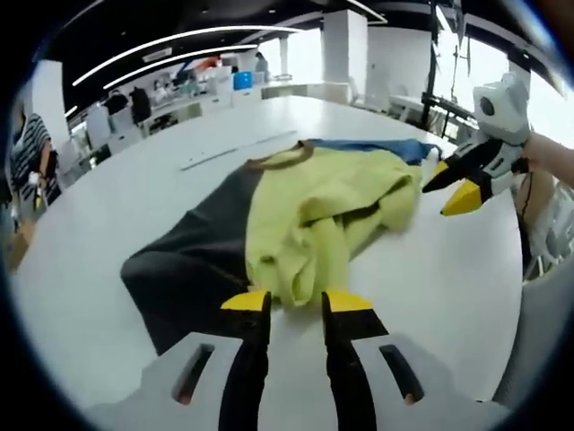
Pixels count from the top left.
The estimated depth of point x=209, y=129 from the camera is twenty-one inches.
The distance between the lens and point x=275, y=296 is six inches.
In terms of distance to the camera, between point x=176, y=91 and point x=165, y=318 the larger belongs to point x=176, y=91.
